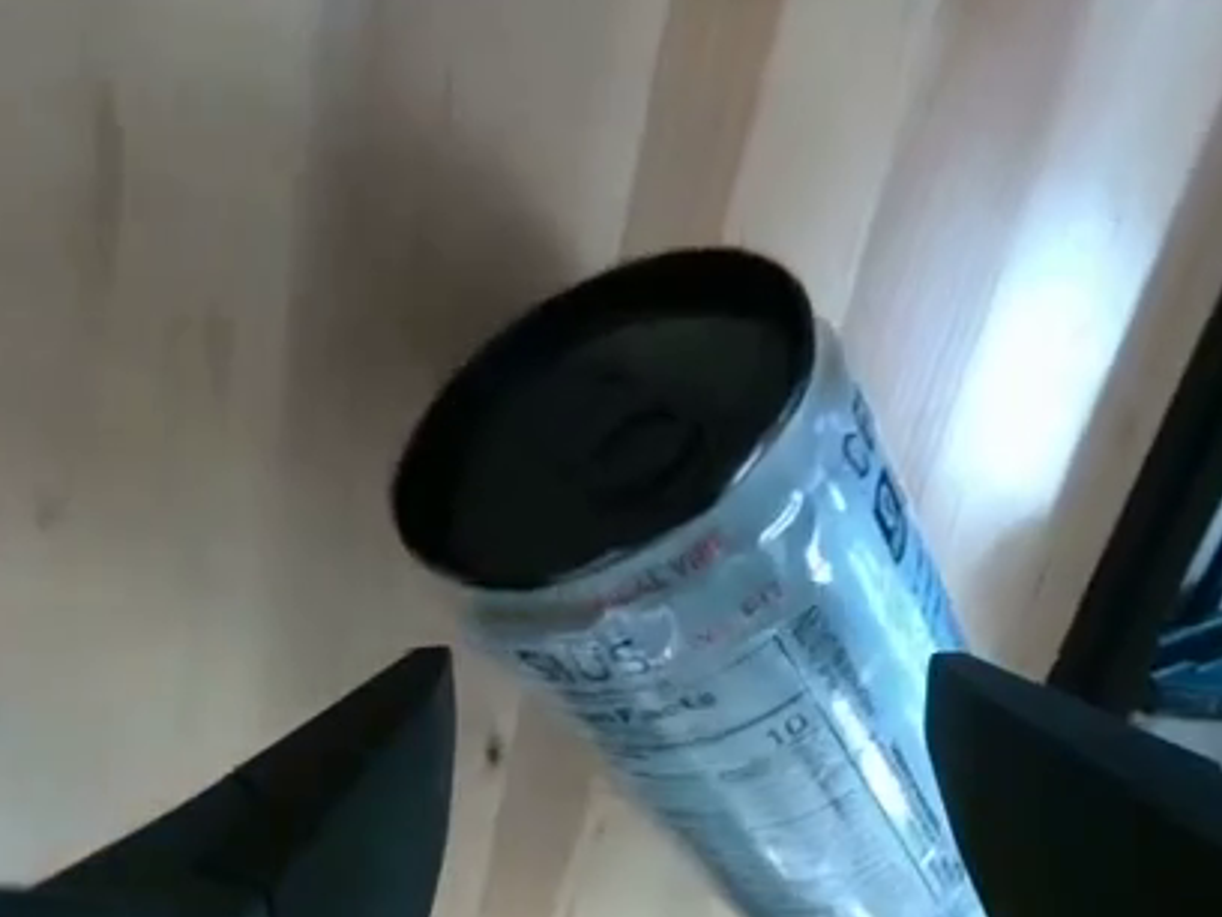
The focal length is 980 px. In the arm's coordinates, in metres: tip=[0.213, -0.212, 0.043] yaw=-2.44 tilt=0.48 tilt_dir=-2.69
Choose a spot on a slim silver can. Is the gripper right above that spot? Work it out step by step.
Slim silver can: at (729, 672)
Going straight down, the gripper lands at: (719, 691)
Offset right in the picture ≈ -0.003 m
Offset up in the picture ≈ 0.008 m
Picture right, in the arm's axes = (cos(yaw), sin(yaw)) = (cos(-2.44), sin(-2.44)) = (-0.764, -0.645)
Picture up, in the arm's axes = (-sin(yaw), cos(yaw)) = (0.645, -0.764)
Move = offset right * picture right + offset up * picture up = -0.003 * (-0.764, -0.645) + 0.008 * (0.645, -0.764) = (0.007, -0.004) m
Target = tip + move = (0.213, -0.212) + (0.007, -0.004) = (0.220, -0.216) m
Distance to move = sqrt(0.007^2 + (-0.004)^2) = 0.008 m
Lined up (within 0.02 m)? 0.008 < 0.02, so yes
